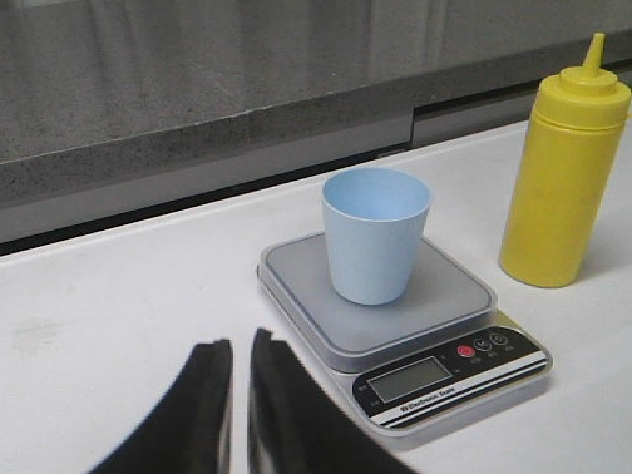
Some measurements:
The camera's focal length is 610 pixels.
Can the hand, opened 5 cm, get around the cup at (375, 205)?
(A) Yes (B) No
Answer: (B) No
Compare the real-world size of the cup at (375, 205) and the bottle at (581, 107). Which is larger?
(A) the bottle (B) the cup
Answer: (A) the bottle
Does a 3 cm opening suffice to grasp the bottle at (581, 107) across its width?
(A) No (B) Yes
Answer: (A) No
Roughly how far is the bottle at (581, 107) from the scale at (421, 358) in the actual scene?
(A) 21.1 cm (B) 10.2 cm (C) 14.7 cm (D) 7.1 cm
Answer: (A) 21.1 cm
